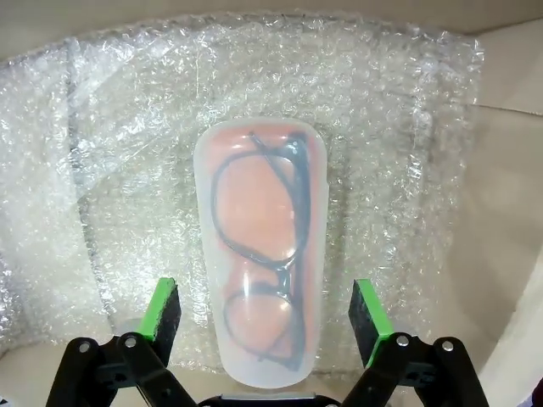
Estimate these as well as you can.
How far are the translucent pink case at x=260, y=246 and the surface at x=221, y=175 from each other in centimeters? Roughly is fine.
In the real scene, the translucent pink case at x=260, y=246 and the surface at x=221, y=175 are separated by 4 cm, point to point.
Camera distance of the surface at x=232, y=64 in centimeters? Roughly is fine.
The surface at x=232, y=64 has a depth from the camera of 14 cm.
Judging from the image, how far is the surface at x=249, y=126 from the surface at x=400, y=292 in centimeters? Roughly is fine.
A string stretched from the surface at x=249, y=126 to the surface at x=400, y=292 would measure 13 cm.
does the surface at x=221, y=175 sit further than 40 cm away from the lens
no
